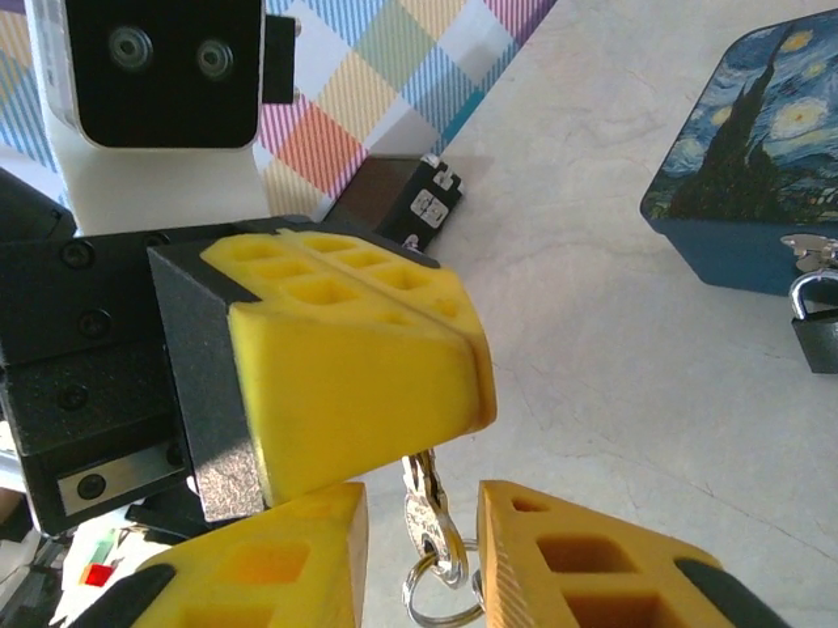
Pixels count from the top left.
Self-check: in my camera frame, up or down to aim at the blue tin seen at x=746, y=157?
Go up to aim at the blue tin seen at x=746, y=157.
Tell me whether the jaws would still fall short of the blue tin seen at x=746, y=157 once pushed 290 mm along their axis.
no
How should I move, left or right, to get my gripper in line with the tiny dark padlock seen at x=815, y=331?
Hmm, right.
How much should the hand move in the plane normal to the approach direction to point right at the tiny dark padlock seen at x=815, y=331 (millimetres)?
To center the tiny dark padlock seen at x=815, y=331 on the tool axis, the gripper moves 184 mm right and 38 mm down.
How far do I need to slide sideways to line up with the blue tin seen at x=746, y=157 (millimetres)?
Just about 161 mm right.
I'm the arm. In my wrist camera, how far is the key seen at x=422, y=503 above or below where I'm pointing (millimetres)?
Estimate: 1 mm up.
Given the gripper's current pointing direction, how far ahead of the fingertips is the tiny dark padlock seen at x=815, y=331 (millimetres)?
Still 142 mm.
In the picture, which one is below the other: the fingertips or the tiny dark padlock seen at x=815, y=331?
In the picture, the fingertips are below the tiny dark padlock seen at x=815, y=331.
